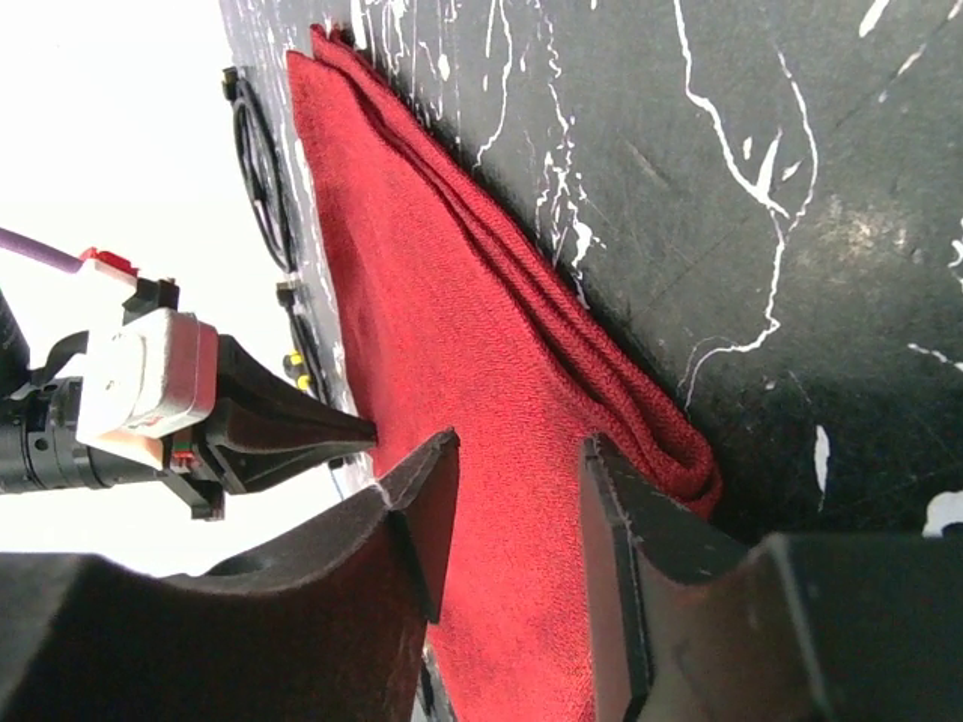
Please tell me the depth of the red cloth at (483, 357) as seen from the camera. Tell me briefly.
Maybe 19.6 cm.
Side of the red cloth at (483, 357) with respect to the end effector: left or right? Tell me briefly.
Easy: left.
